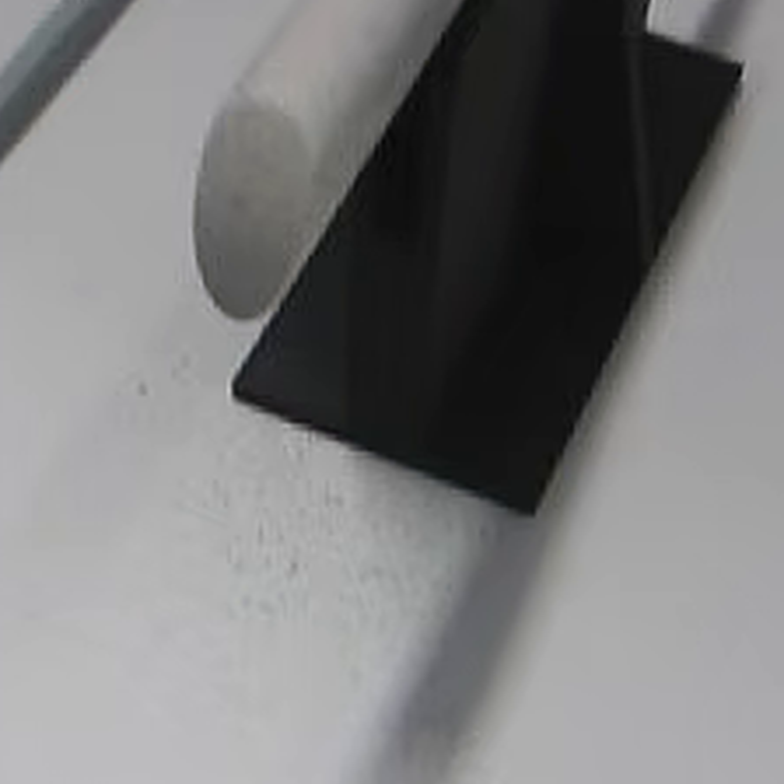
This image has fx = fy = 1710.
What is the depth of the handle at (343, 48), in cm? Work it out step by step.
Physical size: about 2.3 cm
Opposite edges: (284, 13), (410, 89)
Size in pixels = sqrt((410 - 284)^2 + (89 - 13)^2) = 147 px
Depth = focal length * physical size / size in pixels = 1710 * 2.3 / 147 = 26.8 cm
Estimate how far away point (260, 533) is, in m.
0.392
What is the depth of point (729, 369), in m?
0.424
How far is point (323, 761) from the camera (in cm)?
36.6
